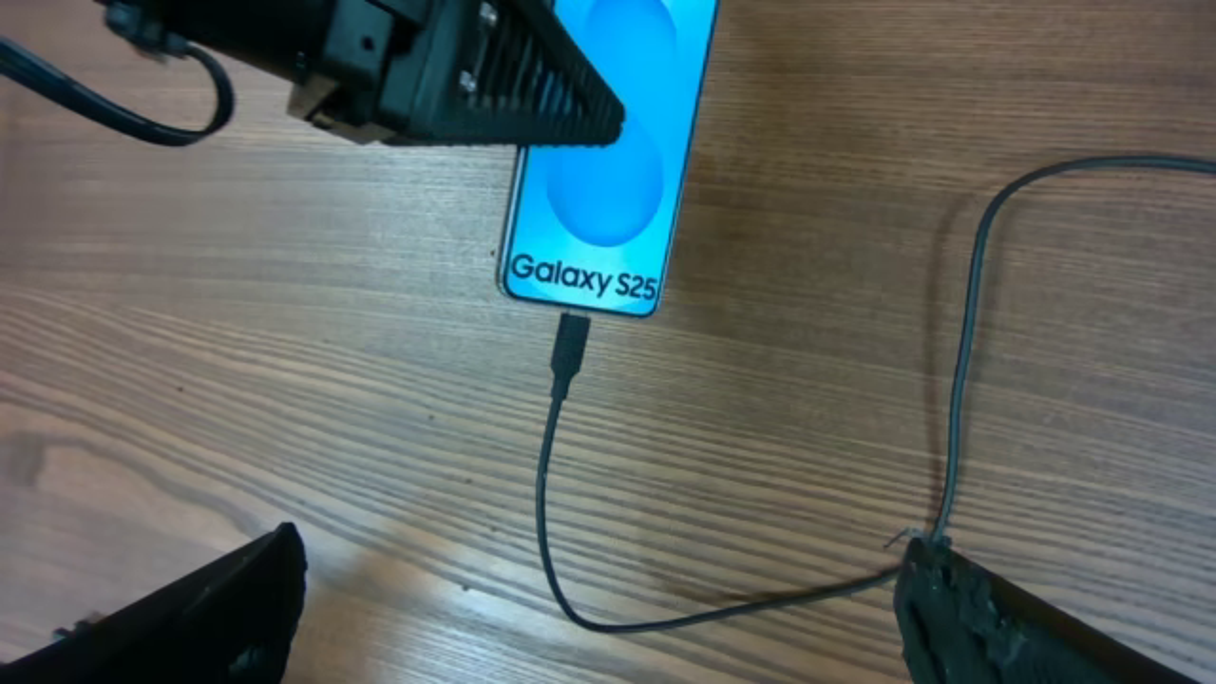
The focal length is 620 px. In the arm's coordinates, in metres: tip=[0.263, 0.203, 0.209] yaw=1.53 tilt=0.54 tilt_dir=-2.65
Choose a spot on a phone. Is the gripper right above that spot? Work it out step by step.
Phone: at (589, 236)
Spot straight below the gripper: (731, 425)
Gap right in the picture ≈ -0.048 m
Gap up in the picture ≈ 0.080 m
Picture right, in the arm's axes = (cos(yaw), sin(yaw)) = (cos(1.53), sin(1.53)) = (0.041, 0.999)
Picture up, in the arm's axes = (-sin(yaw), cos(yaw)) = (-0.999, 0.041)
Move = gap right × picture right + gap up × picture up = -0.048 × (0.041, 0.999) + 0.080 × (-0.999, 0.041) = (-0.082, -0.045) m
Target = tip + move = (0.263, 0.203) + (-0.082, -0.045) = (0.181, 0.158) m
Distance to move = √((-0.082)² + (-0.045)²) = 0.094 m
Lined up (within 0.02 m)? 0.094 ≥ 0.02, so no
